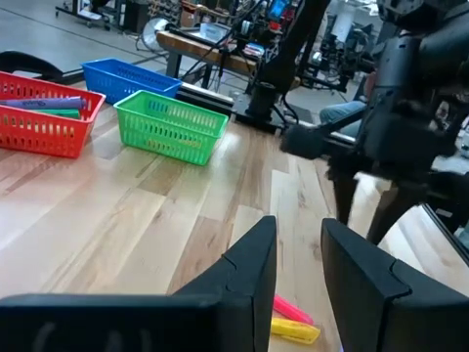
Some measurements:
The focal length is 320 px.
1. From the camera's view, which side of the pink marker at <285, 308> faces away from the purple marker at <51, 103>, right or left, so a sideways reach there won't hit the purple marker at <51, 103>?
Right.
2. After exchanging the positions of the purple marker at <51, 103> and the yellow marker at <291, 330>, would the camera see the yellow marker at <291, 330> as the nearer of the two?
No.
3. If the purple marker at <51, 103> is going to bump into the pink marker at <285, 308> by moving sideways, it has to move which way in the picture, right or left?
Right.
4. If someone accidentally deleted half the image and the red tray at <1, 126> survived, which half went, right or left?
Right.
